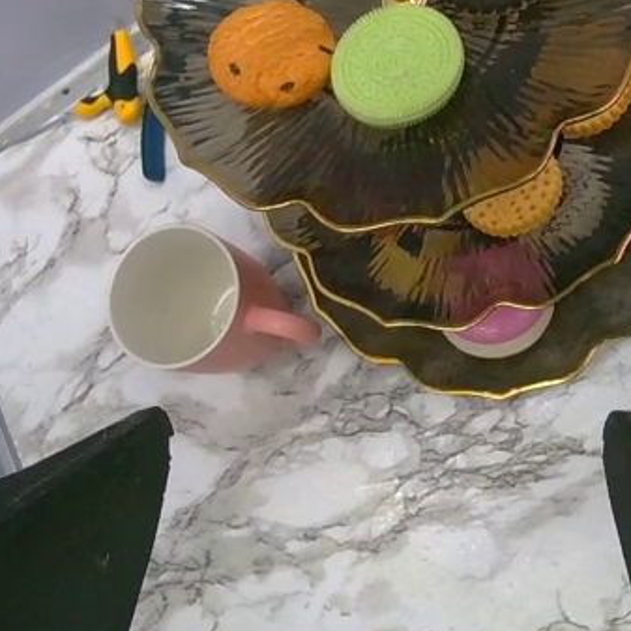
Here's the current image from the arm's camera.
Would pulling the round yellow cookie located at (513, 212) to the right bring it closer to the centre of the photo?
No
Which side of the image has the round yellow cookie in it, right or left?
Right
